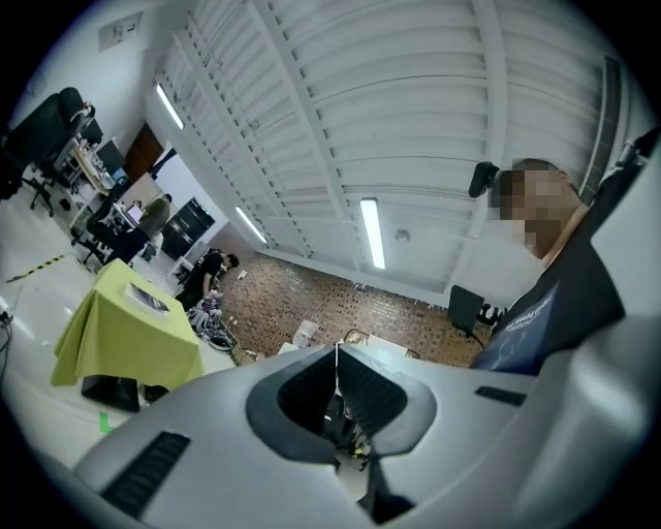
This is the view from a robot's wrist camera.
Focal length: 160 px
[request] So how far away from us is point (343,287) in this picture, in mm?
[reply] 3139
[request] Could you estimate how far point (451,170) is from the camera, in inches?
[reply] 47.5
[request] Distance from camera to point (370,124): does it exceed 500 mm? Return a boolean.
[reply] true
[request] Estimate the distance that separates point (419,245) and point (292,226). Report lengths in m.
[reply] 2.642
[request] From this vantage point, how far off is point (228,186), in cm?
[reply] 326.1
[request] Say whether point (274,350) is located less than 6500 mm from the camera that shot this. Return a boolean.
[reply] true
